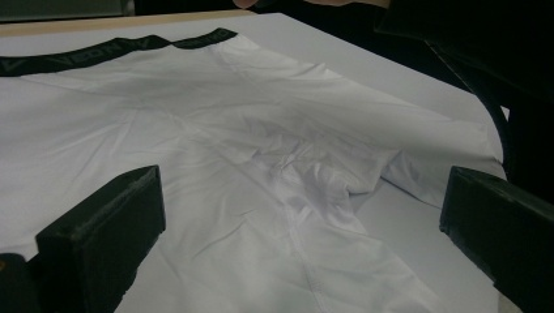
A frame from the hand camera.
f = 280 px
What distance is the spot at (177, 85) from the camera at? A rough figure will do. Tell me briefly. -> 302mm.
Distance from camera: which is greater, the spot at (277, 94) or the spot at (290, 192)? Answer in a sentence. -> The spot at (277, 94) is deeper.
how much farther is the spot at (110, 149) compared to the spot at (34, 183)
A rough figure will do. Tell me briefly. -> 36mm more distance.
